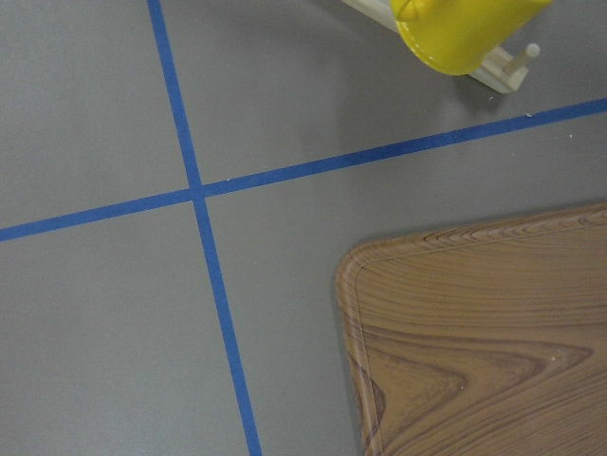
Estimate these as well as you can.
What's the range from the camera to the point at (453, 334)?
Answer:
13.2 in.
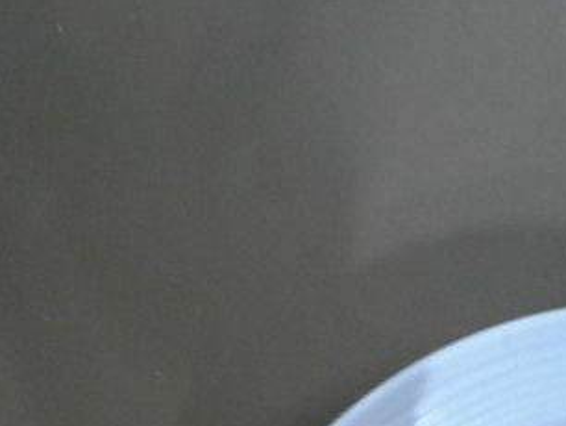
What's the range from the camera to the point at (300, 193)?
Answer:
9.5 in.
